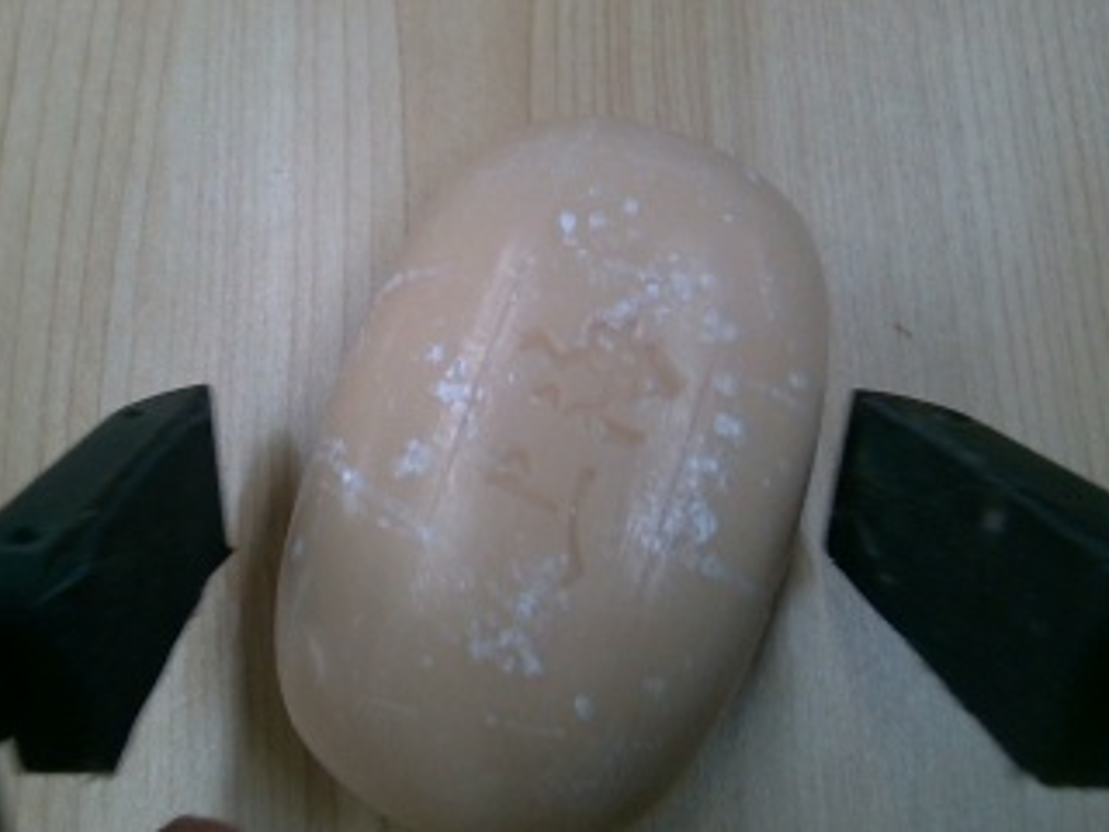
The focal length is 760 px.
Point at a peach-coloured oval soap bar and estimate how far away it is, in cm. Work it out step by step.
Location: (549, 500)
Endpoints: (330, 404), (780, 567)
Size in pixels = sqrt((780 - 330)^2 + (567 - 404)^2) = 479 px
Actual size ≈ 5.1 cm
Distance = focal length * actual size / size in pixels = 760 * 5.1 / 479 = 8.1 cm
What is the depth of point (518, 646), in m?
0.073
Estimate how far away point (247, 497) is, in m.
0.110
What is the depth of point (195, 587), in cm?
8.6
